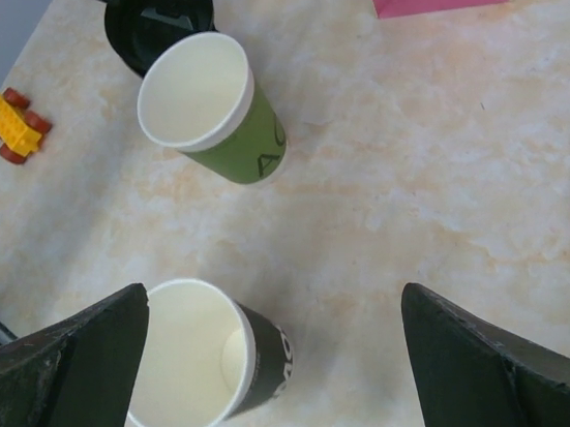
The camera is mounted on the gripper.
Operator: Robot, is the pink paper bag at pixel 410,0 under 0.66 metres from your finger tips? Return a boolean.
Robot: true
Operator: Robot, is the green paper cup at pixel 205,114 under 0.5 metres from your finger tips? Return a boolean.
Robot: true
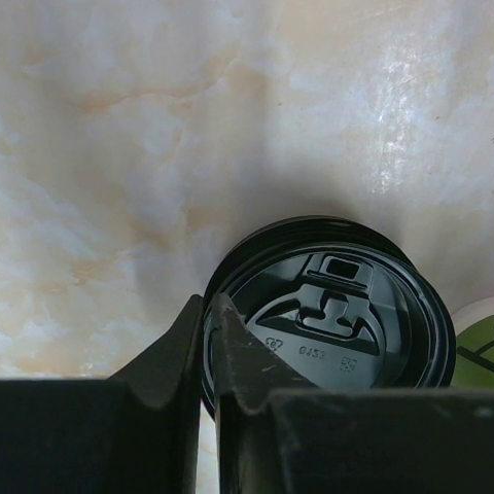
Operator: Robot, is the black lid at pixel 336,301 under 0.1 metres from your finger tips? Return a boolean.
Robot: true
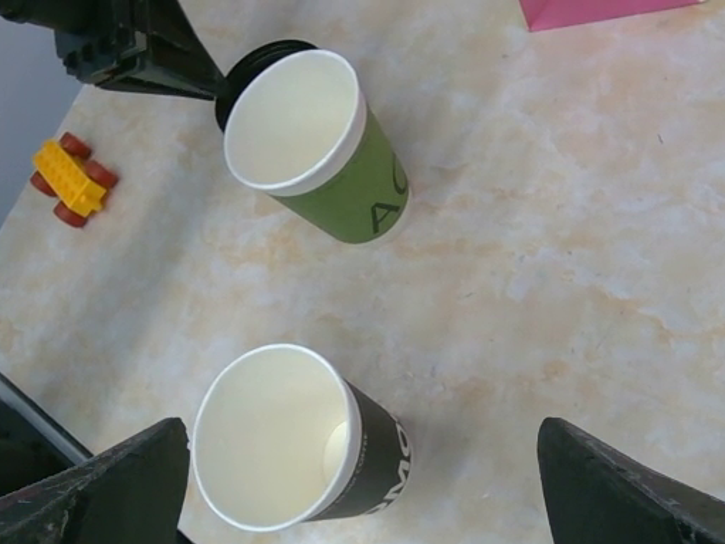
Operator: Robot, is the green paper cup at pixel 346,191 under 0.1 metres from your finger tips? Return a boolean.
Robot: false
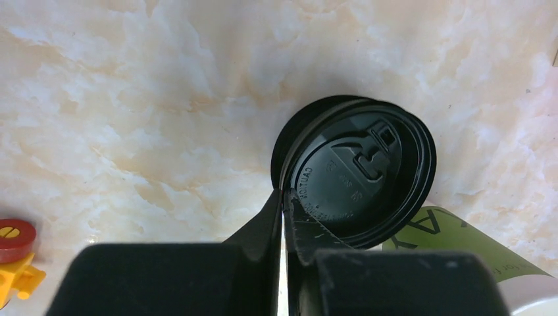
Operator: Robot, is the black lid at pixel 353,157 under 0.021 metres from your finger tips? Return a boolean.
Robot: false
